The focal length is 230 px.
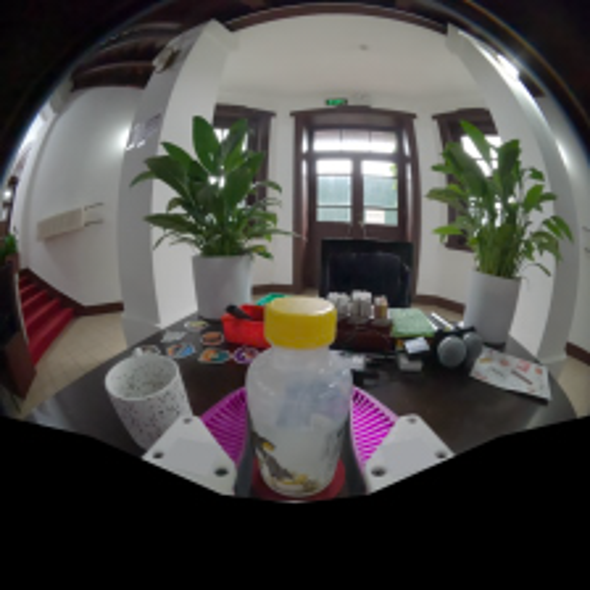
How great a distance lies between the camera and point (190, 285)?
133.2 centimetres

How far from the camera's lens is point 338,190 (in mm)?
3261

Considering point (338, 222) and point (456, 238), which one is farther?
point (338, 222)

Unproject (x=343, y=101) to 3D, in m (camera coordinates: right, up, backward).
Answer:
(0.730, 2.926, -2.492)

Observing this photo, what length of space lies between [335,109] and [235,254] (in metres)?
3.397

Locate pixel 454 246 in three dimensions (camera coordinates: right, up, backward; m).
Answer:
(2.159, 0.651, -2.540)

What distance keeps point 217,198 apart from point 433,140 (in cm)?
348.0

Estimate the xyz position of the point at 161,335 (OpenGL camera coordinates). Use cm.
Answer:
(-29.5, -9.2, -44.3)

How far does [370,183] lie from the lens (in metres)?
3.092

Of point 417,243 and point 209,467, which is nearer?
point 209,467

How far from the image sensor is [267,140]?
116.38 inches

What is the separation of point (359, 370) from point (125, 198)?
146.1 centimetres

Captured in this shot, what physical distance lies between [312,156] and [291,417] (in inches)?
151.22

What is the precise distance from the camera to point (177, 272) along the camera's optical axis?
3.966 feet

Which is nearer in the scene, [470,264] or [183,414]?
[183,414]

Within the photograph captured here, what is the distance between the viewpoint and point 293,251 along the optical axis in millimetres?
3322

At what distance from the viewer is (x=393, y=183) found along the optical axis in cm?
297.8

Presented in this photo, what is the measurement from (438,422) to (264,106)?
4.144 meters

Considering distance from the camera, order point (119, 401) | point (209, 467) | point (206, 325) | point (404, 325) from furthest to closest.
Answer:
point (206, 325) → point (404, 325) → point (119, 401) → point (209, 467)

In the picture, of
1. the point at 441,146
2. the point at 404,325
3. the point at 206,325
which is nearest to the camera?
the point at 404,325

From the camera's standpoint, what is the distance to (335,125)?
2.951 m

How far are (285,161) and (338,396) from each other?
11.657ft

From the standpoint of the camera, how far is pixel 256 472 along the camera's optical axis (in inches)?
6.28
